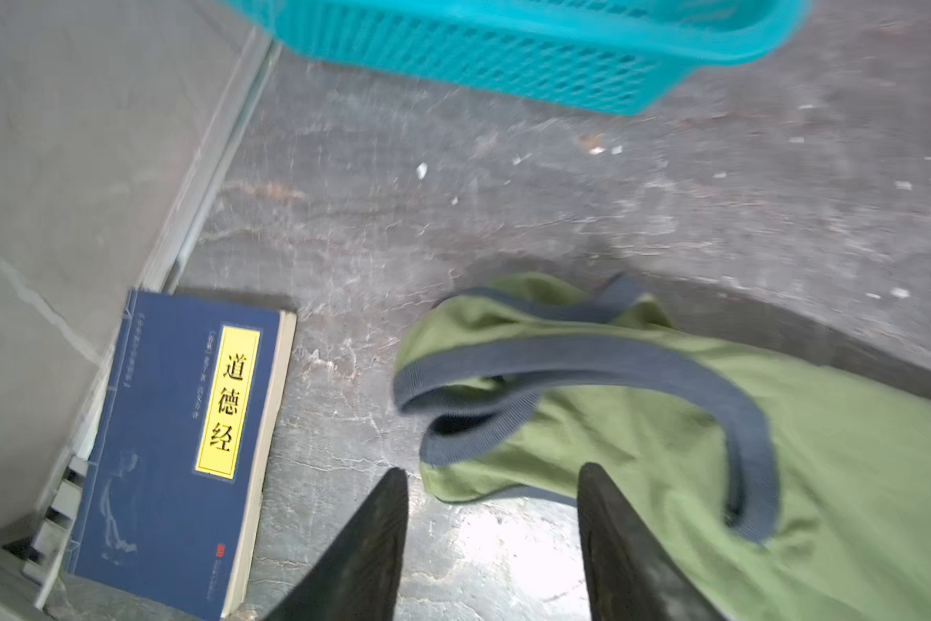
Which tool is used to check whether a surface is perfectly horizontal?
A spirit level

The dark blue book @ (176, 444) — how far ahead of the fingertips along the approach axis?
114 mm

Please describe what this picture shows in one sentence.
The picture shows an open two-fingered gripper above a grey, marbled surface on which lie a green garment with grey trim, a dark blue book with a yellow title label, and a turquoise plastic basket.

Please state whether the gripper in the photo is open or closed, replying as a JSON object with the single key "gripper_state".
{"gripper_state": "open"}

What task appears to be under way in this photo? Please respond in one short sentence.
The gripper appears to be about to pick up or arrange the green garment.

